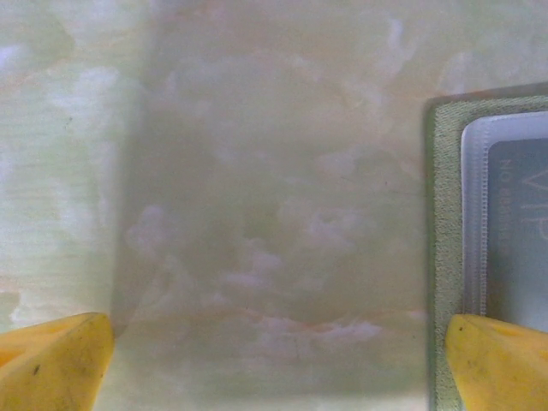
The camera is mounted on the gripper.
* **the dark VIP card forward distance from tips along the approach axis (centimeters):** 1.7
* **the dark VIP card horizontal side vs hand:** right
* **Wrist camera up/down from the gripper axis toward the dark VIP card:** up
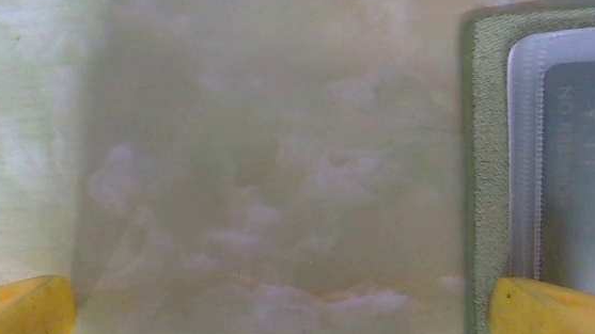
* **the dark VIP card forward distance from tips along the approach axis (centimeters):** 1.6
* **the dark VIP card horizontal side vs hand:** right
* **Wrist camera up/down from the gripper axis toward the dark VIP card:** up
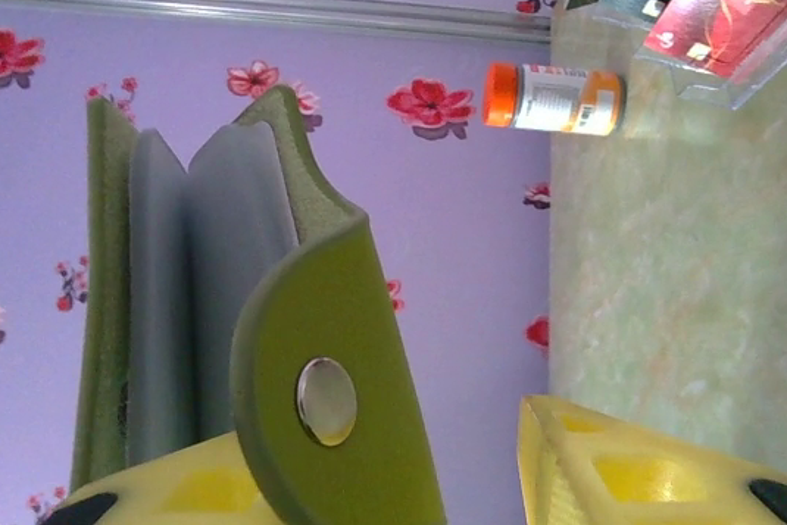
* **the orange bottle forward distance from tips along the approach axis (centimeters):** 37.7
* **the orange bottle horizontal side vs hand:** right
